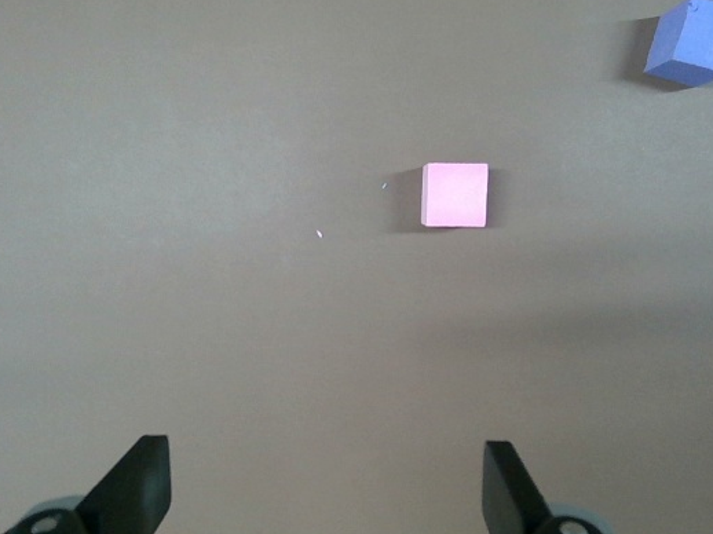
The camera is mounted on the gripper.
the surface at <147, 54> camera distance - 584 mm
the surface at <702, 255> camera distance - 588 mm
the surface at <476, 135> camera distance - 582 mm
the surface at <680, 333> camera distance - 598 mm
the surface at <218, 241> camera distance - 604 mm
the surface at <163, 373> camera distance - 624 mm
